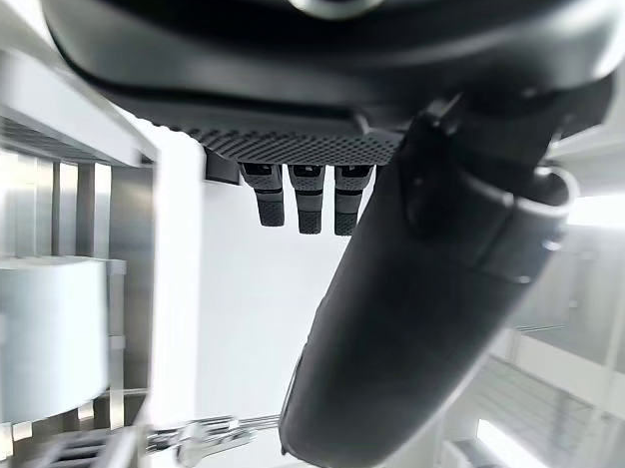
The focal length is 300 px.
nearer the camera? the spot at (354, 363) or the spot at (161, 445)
Looks like the spot at (354, 363).

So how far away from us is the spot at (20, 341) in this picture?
The spot at (20, 341) sits about 0.212 metres away.

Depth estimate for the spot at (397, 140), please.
Around 0.063 metres.

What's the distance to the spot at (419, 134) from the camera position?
Approximately 0.047 metres.

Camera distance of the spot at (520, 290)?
0.046 metres.

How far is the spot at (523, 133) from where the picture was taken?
It's 0.043 metres away.

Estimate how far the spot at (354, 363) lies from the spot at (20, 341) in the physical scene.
Straight line: 0.268 metres.

